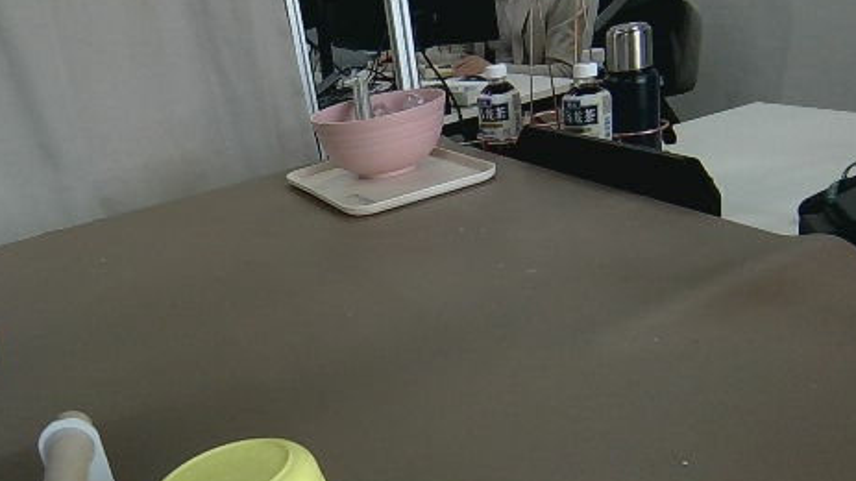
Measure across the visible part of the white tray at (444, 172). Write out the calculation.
Actual size ≈ 25.9 cm
Edges: (311, 193), (495, 169)
Size in the image = √((495 - 311)² + (193 - 169)²) = 186 px
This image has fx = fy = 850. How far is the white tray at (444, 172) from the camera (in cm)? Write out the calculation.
Depth = focal length · actual size / size in the image = 850 · 25.9 / 186 = 118.4 cm
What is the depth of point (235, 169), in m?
1.960
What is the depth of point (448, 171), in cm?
119.0
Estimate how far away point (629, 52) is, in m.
1.126
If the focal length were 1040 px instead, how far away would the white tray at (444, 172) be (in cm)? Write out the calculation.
Depth = focal length · actual size / size in the image = 1040 · 25.9 / 186 = 144.8 cm
